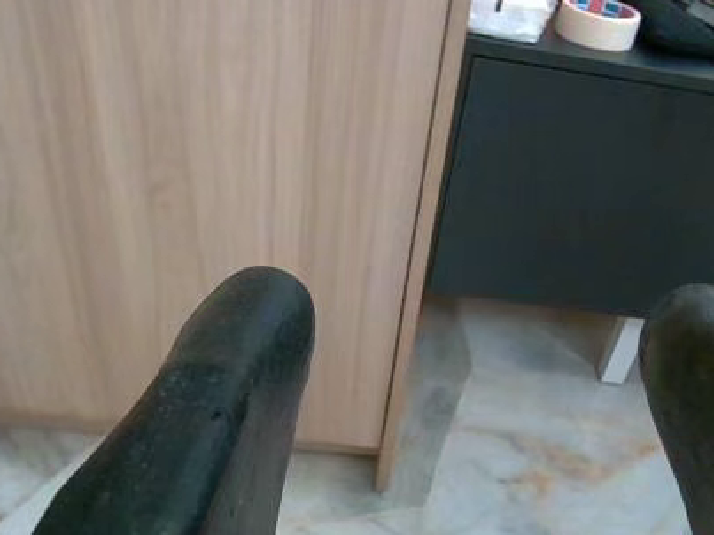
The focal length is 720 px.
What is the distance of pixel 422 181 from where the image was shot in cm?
68.2

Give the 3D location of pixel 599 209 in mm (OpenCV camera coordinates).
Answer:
(305, -72, 881)

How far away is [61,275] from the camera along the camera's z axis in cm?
78.5

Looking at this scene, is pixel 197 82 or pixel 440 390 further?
pixel 440 390

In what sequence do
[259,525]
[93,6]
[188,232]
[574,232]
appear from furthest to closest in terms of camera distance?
[574,232]
[188,232]
[93,6]
[259,525]

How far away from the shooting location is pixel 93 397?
2.960 feet

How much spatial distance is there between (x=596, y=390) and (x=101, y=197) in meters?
0.84

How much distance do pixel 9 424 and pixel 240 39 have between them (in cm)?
67.6

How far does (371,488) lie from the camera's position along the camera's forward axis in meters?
0.99

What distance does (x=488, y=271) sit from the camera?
95.1 cm

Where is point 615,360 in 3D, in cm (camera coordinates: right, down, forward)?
(43.3, 15.6, 116.4)

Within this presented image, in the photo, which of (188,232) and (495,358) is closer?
(188,232)

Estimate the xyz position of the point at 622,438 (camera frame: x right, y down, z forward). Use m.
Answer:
(0.423, 0.273, 1.100)

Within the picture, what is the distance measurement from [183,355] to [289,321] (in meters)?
0.02

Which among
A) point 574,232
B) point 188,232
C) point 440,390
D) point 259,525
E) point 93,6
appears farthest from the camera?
point 440,390

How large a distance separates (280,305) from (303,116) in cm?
56.9

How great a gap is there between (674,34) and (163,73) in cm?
57.8

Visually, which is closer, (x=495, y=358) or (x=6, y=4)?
(x=6, y=4)

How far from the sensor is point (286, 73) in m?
0.62

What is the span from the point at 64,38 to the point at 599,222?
0.62 meters

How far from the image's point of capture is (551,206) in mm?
884

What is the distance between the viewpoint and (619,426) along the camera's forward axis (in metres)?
1.12

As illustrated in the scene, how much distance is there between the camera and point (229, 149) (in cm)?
67.6
